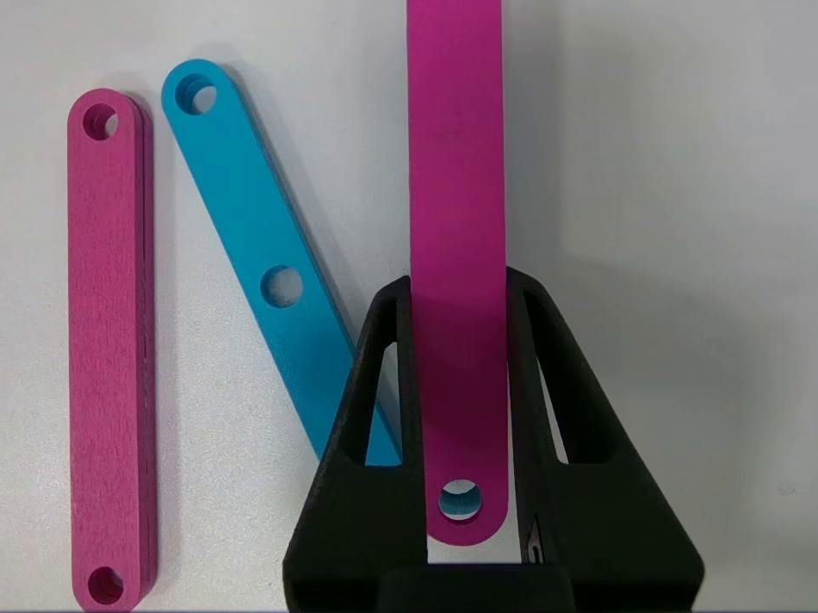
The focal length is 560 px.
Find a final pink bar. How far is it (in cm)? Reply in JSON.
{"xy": [456, 216], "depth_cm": 11.4}
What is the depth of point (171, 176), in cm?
14.2
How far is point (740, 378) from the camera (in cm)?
12.7
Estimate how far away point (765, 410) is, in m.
0.126
